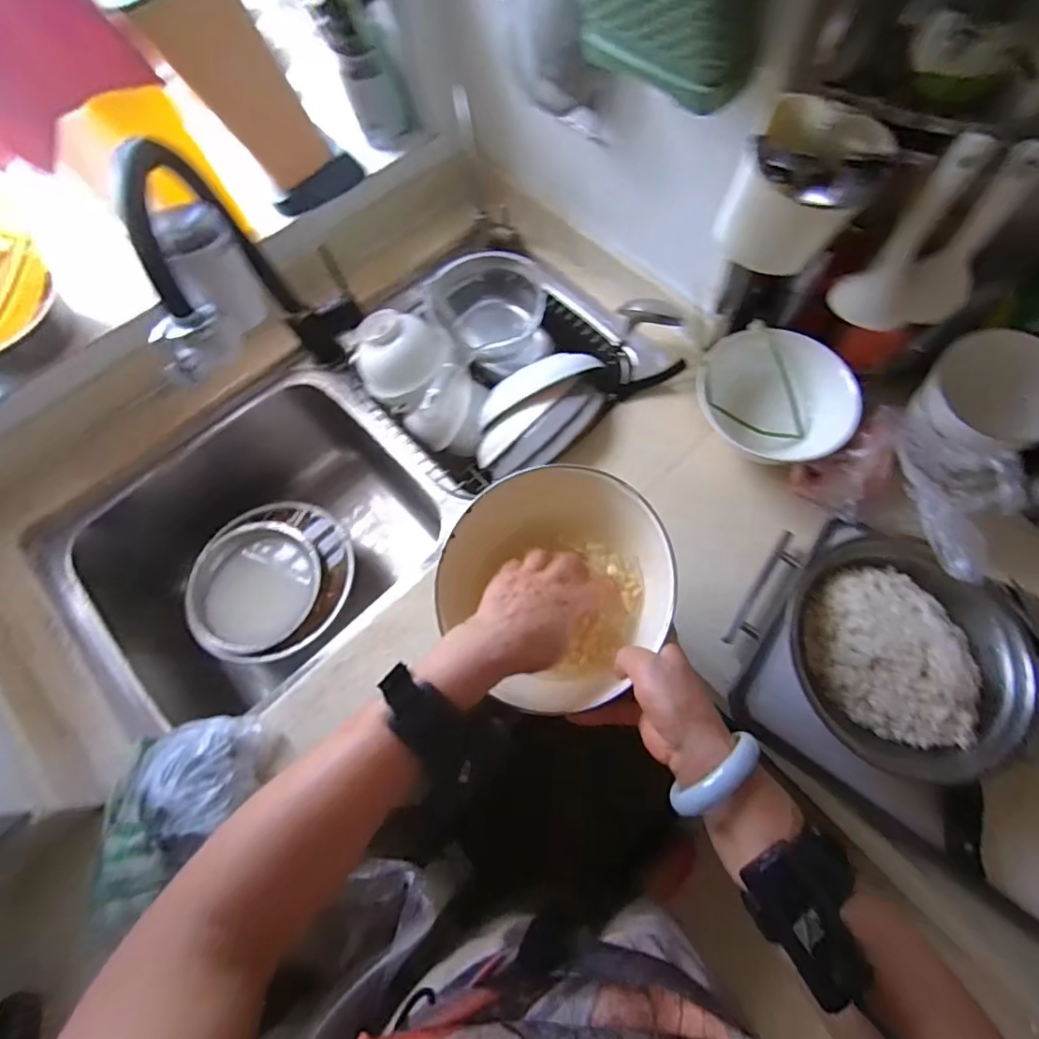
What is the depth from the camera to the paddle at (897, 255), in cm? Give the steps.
Edges: (999, 143), (848, 324)
True size across the line of sight ≈ 20.2 cm
Size in the image = sqrt((999 - 848)^2 + (324 - 143)^2) = 236 px
Focal length ≈ 540 px
Depth = focal length * true size / size in the image = 540 * 20.2 / 236 = 46.2 cm
